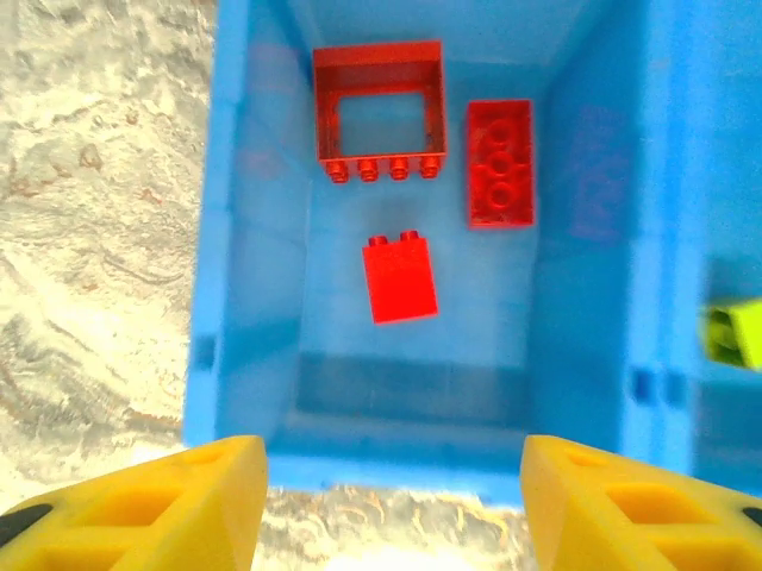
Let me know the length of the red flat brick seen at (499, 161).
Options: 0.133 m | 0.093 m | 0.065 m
0.065 m
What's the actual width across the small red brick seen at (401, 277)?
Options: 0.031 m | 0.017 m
0.031 m
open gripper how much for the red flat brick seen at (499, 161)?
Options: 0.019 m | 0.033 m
0.033 m
